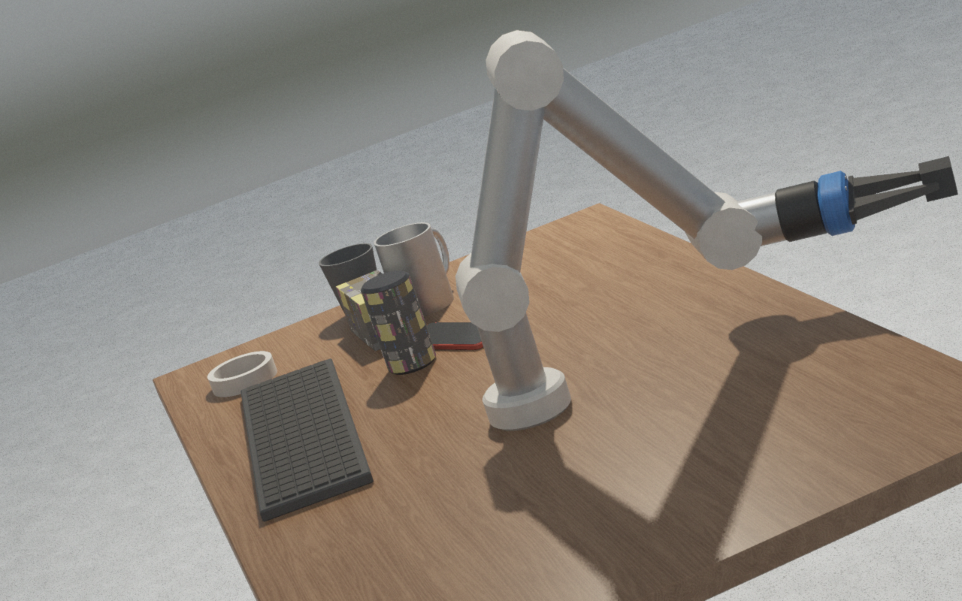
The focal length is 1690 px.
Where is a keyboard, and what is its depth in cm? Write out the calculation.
Location: (302, 440)
Opposite edges: (251, 455), (352, 420)
Apparent span = √((352 - 251)² + (455 - 420)²) = 107 px
Actual span ≈ 12.9 cm
Distance = focal length · actual span / apparent span = 1690 · 12.9 / 107 = 203.7 cm
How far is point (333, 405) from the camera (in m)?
2.105
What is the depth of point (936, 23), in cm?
599.2
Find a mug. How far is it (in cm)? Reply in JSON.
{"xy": [419, 262], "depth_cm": 236.1}
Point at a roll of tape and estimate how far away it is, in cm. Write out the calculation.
Location: (241, 373)
Opposite edges: (211, 387), (272, 358)
Apparent span = √((272 - 211)² + (387 - 358)²) = 68 px
Actual span ≈ 9.2 cm
Distance = focal length · actual span / apparent span = 1690 · 9.2 / 68 = 228.6 cm
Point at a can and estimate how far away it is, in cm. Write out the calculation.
Location: (398, 322)
Opposite edges: (382, 274), (414, 371)
Apparent span = √((414 - 382)² + (371 - 274)²) = 102 px
Actual span ≈ 13.1 cm
Distance = focal length · actual span / apparent span = 1690 · 13.1 / 102 = 217.0 cm
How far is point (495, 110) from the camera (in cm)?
182.2
